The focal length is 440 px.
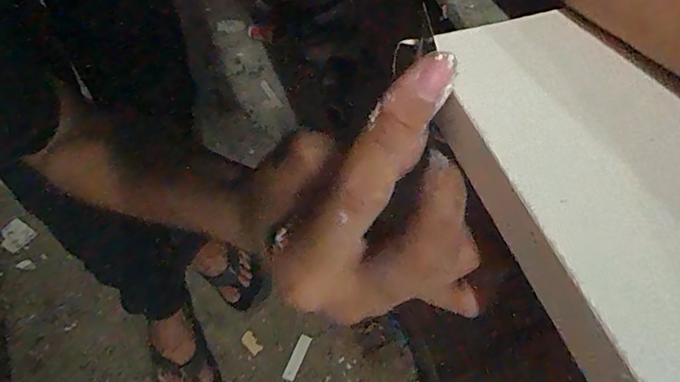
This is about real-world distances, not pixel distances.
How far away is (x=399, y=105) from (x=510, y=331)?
87.1 cm

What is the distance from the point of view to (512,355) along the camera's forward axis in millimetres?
862

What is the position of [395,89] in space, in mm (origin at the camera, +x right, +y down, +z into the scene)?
(16, -30, 125)

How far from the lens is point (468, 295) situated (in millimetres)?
172

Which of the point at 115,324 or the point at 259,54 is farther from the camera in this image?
the point at 115,324

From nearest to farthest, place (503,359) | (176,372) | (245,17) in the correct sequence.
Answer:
(245,17) < (176,372) < (503,359)

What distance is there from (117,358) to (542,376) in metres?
0.789

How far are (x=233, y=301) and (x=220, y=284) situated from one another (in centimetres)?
4.2

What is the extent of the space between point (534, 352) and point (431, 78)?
0.881 metres

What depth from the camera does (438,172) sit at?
0.141 meters

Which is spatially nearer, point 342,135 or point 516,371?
point 342,135

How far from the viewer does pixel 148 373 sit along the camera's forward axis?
83.2cm

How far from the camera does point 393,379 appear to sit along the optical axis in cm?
83.9

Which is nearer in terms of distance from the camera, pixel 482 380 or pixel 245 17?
pixel 245 17

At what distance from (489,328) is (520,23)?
830 millimetres

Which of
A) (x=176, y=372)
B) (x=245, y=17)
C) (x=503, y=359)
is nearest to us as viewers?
(x=245, y=17)

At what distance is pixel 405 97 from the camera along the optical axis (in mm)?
125

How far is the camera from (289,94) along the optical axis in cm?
29.3

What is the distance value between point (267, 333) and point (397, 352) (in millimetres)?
251

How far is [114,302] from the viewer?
885 millimetres

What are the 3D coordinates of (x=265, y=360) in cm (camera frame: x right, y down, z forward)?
(-14.1, 31.7, 84.4)

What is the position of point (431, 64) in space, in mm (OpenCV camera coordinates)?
(26, -36, 123)

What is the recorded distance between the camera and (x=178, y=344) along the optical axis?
30.83 inches
